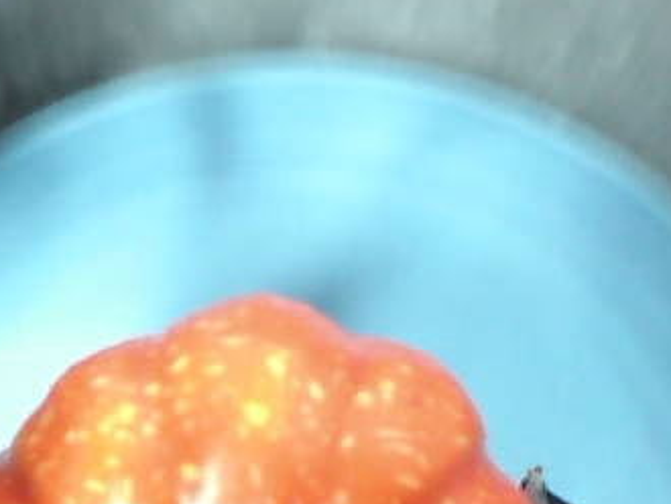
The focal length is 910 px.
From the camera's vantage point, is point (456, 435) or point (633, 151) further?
point (633, 151)

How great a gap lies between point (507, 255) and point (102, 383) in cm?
11.6

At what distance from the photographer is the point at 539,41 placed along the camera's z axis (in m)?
0.22

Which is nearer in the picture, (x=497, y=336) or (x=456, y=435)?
(x=456, y=435)

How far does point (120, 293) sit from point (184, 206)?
0.02 meters

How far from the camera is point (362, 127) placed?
188mm

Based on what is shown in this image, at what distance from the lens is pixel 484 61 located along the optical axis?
215mm

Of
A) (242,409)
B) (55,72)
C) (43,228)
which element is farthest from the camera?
(55,72)

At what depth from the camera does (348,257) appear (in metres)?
0.20

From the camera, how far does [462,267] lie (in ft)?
0.65

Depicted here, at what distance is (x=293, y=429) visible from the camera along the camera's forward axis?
9.6 cm

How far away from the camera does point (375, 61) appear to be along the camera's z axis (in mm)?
212

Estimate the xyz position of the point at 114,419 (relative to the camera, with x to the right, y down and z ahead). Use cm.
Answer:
(-2.4, 1.8, 9.5)

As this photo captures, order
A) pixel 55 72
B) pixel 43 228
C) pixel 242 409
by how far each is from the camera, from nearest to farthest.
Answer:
pixel 242 409
pixel 43 228
pixel 55 72

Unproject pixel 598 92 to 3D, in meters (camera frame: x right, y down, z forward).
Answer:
(0.058, -0.035, 0.215)

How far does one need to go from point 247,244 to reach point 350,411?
0.10m

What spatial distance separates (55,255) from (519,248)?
0.10 metres

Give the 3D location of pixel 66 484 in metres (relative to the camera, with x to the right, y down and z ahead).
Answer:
(-0.028, 0.024, 0.091)

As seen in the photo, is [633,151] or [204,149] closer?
[204,149]

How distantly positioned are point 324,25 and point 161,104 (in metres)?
0.05

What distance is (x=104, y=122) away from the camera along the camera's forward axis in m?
0.18

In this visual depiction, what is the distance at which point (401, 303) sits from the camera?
0.20 meters
